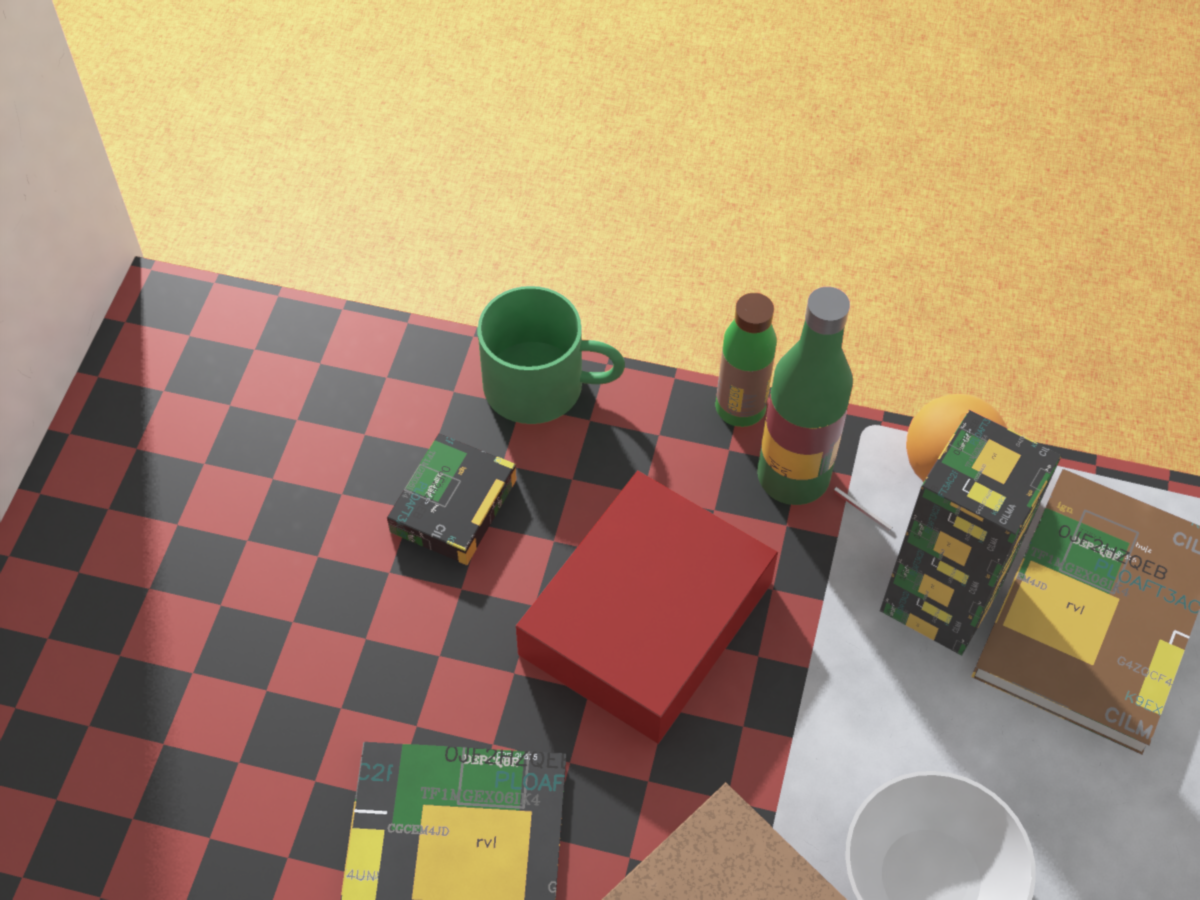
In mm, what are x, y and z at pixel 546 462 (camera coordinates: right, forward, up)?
(-44, 1372, -10)

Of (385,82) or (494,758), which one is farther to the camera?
(385,82)

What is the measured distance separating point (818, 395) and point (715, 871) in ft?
1.154

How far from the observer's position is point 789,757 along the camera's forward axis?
4.055 feet

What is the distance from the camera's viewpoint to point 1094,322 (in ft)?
7.567

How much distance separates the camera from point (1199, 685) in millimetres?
1269

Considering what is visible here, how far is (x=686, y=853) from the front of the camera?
3.664 ft

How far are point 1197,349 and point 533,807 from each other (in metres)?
1.440

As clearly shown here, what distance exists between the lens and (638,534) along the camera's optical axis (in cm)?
127.8

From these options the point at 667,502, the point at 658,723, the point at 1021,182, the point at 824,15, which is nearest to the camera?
the point at 658,723

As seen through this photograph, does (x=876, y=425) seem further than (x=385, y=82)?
No

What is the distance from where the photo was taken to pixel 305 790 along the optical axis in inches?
48.05

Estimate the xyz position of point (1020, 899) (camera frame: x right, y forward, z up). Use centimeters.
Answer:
(29.0, 114.8, -31.0)

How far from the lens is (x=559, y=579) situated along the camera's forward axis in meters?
1.257

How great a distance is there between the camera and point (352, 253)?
236.1cm

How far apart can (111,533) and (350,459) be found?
0.652 feet

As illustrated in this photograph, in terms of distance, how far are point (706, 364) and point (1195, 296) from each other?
0.700 metres
